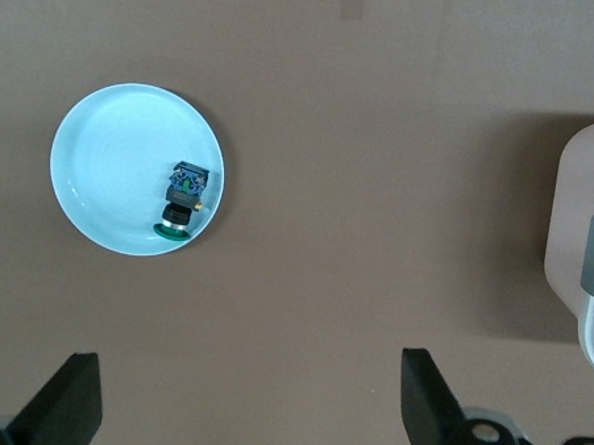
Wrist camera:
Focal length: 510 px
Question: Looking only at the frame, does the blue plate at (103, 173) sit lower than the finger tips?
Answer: no

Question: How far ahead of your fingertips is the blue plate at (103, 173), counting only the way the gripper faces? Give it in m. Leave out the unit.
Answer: 0.387

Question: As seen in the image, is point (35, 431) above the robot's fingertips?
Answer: no

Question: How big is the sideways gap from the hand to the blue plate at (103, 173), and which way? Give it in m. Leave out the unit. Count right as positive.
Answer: -0.187

